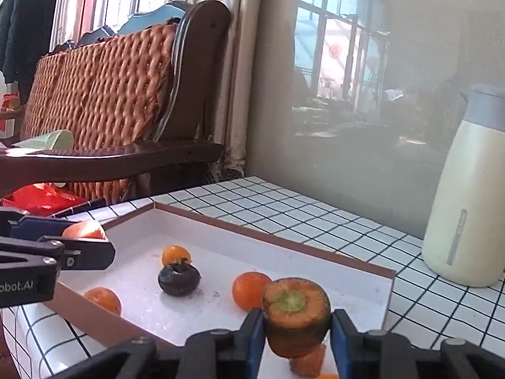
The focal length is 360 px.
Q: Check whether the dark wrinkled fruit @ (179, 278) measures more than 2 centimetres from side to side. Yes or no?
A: yes
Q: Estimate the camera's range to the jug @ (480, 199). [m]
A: around 0.419 metres
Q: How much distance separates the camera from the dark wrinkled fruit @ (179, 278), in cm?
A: around 35.5 centimetres
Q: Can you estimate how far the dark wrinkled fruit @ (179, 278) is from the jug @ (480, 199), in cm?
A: around 37.1 centimetres
